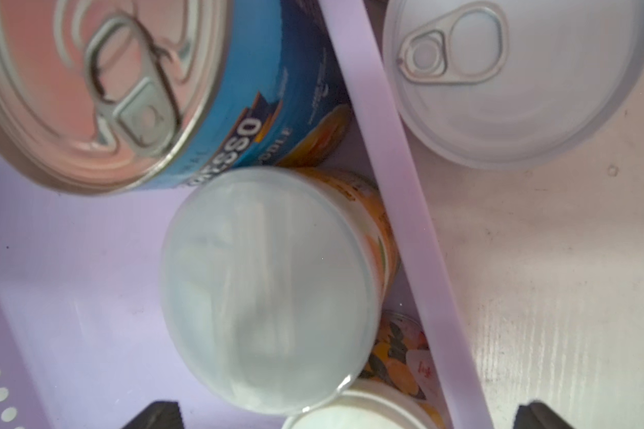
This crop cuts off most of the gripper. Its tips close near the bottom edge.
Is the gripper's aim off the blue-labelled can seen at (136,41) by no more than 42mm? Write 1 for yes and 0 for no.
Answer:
0
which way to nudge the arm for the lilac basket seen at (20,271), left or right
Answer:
For the lilac basket seen at (20,271), it's left.
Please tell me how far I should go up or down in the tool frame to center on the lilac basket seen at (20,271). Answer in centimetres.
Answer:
You'd move 6cm down.
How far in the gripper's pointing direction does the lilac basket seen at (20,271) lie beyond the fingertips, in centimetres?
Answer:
About 15cm, forward only.
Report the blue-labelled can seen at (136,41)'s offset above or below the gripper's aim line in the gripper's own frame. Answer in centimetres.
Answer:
The gripper should go 9cm up.
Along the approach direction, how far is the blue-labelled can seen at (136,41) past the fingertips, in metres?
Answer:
Approximately 0.03m.
